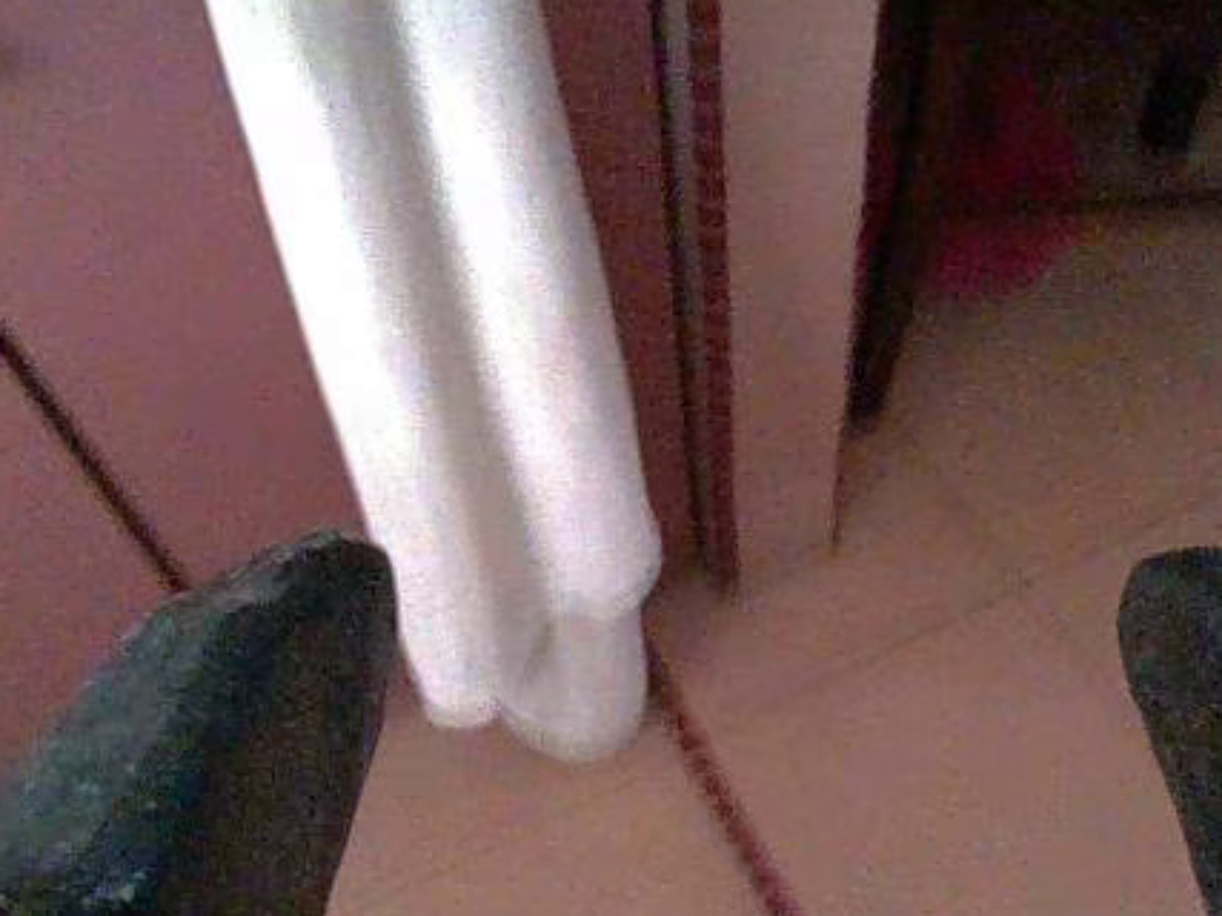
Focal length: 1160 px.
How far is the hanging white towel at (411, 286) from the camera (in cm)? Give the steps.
True span ~ 12.9 cm
Edge pixels: (298, 319), (592, 234)
Span in pixels = sqrt((592 - 298)**2 + (319 - 234)**2) = 306 px
Depth = focal length * true span / span in pixels = 1160 * 12.9 / 306 = 48.9 cm
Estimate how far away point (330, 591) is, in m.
0.08
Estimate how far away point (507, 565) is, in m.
0.62
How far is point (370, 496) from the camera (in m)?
0.55
